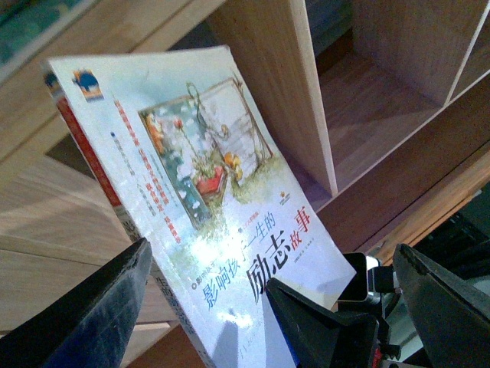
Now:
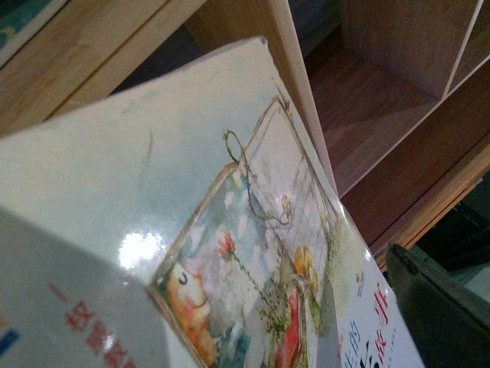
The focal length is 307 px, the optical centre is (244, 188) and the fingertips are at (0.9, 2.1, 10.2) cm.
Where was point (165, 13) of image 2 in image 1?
[197, 3]
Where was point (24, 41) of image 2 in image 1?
[77, 15]
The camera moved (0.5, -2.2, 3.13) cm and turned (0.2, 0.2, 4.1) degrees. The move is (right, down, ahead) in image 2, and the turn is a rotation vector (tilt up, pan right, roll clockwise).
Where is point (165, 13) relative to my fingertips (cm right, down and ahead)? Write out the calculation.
In image 1: (197, 3)
Lens distortion: small
With the camera's turn undone = (197, 3) rotated by (-0.2, -0.2, -4.1) degrees = (183, 8)
Disparity in x = 183 - 165 = 18 px
Pixels from centre = 183 - 244 = -61 px
Depth = (focal length × move right - pixels from centre × move ahead) / disparity = (307 × 0.5 - (-61) × 3.13) / 18 = (153.5 - (-190.93)) / 18 = 344.43 / 18 = 19.1 cm
Right of the camera ≈ -5.0 cm
Down from the camera ≈ -11.0 cm
From the fingertips = (right, down, depth) - fingertips = (-5.0, -11.0, 19.1) - (0.9, 2.1, 10.2) = (-5.9, -13.1, 8.9) cm
Would closing now pinch that exact spot? no
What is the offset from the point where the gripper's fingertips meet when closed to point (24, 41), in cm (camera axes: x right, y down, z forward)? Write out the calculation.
In image 1: (77, 15)
Lens distortion: small
With the camera's turn undone = (77, 15) rotated by (-0.2, -0.2, -4.1) degrees = (64, 28)
Disparity in x = 64 - 24 = 40 px
Pixels from centre = 64 - 244 = -180 px
Depth = (focal length × move right - pixels from centre × move ahead) / disparity = (307 × 0.5 - (-180) × 3.13) / 40 = (153.5 - (-563.4)) / 40 = 716.9 / 40 = 17.9 cm
Right of the camera ≈ -13.0 cm
Down from the camera ≈ -8.7 cm
From the fingertips = (right, down, depth) - fingertips = (-13.0, -8.7, 17.9) - (0.9, 2.1, 10.2) = (-13.9, -10.8, 7.7) cm
Would closing now pinch that exact spot? no
